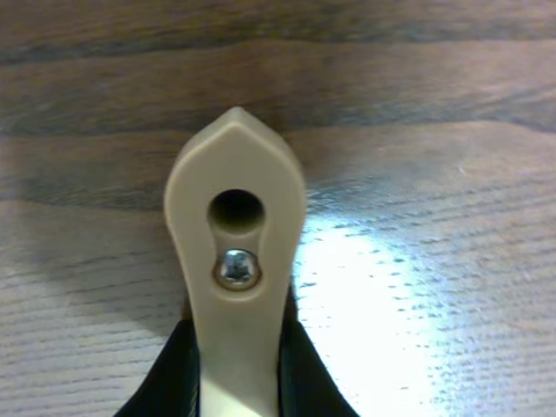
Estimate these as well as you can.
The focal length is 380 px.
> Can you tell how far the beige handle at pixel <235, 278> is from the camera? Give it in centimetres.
About 7.6 centimetres.
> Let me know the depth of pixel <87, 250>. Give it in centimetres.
About 8.4 centimetres.
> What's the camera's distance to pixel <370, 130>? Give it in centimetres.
About 7.8 centimetres.
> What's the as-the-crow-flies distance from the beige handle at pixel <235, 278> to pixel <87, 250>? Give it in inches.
About 1.4 inches.
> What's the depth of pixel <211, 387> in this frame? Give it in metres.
About 0.084 metres.
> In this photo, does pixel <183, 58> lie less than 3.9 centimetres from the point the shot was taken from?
No.
